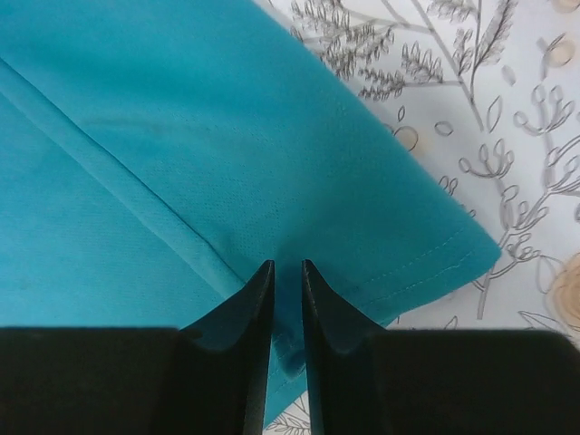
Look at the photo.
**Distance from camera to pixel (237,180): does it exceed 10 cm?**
yep

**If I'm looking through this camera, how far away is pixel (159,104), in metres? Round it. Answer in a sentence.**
The distance from the camera to pixel (159,104) is 0.14 m.

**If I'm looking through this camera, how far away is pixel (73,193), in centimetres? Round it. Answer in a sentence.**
The camera is separated from pixel (73,193) by 17 cm.

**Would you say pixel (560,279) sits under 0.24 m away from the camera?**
yep

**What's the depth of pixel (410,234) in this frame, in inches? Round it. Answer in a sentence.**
Measured from the camera, pixel (410,234) is 6 in away.

